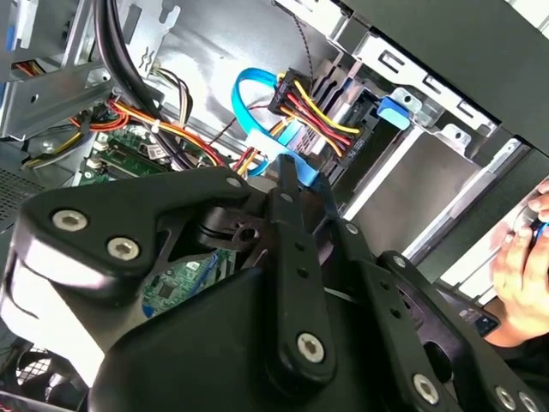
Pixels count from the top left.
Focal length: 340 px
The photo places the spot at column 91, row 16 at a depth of eight inches.
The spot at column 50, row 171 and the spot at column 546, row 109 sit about fifteen inches from each other.
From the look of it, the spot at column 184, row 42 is twelve inches from the camera.
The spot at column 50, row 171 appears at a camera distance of thirteen inches.
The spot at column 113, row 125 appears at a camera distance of eleven inches.
